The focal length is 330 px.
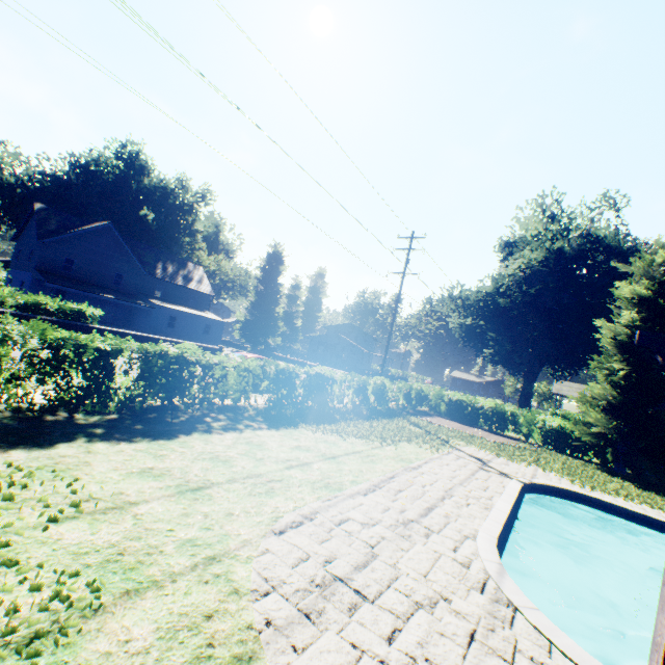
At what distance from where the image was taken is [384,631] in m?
3.38

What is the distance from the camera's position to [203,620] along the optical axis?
301 cm

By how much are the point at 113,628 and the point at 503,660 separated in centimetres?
370

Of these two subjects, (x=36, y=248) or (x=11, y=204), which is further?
(x=11, y=204)

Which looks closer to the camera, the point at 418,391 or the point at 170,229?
the point at 418,391

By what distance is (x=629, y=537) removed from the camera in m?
10.4

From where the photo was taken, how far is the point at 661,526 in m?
10.0

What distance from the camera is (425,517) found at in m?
6.29

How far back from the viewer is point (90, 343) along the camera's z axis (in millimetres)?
7258

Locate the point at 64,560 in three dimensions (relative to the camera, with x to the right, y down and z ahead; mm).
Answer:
(-2669, 2275, 3316)

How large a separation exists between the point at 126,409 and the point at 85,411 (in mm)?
1084

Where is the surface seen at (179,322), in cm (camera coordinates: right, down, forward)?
(-1919, -124, 4162)

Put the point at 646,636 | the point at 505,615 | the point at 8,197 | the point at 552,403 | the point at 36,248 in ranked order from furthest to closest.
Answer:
the point at 552,403 > the point at 8,197 > the point at 36,248 > the point at 646,636 > the point at 505,615

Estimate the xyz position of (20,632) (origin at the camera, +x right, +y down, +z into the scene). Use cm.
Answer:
(-239, 229, 254)

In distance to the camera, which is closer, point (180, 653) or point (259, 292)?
point (180, 653)

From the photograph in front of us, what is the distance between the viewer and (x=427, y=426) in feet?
55.7

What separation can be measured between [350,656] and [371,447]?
7.70 m

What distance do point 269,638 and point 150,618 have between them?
1062mm

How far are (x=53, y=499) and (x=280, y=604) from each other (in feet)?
10.5

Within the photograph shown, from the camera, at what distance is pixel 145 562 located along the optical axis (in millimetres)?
3541

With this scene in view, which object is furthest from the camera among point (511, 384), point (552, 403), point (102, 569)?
point (511, 384)

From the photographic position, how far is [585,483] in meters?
12.6

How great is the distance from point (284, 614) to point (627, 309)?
22.3 m
